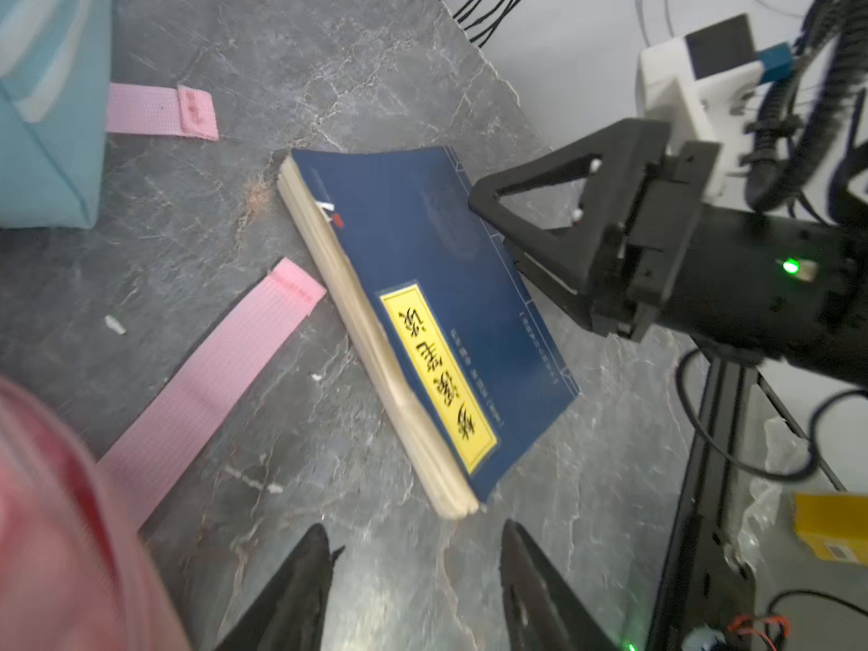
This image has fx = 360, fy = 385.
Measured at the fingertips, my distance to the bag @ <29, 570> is 10.8 centimetres.
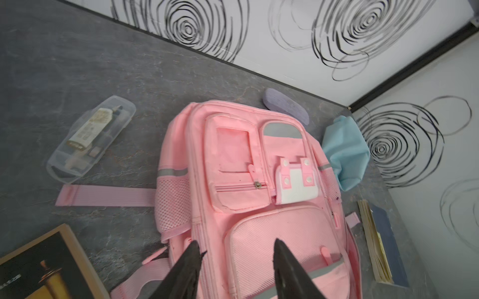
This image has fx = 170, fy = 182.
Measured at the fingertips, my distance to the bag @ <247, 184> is 18.0 centimetres.
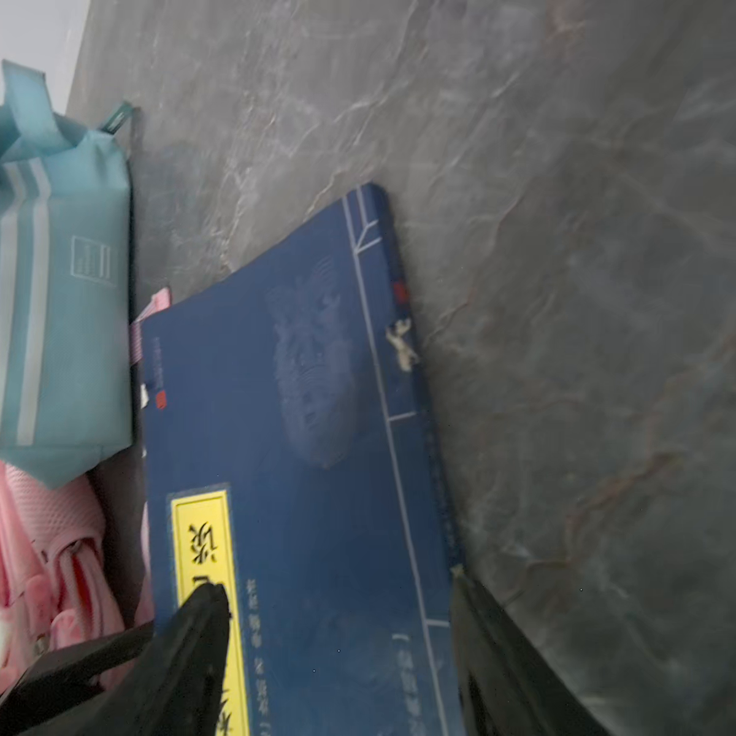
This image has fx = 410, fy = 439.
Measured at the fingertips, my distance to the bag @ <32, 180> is 28.6 centimetres.
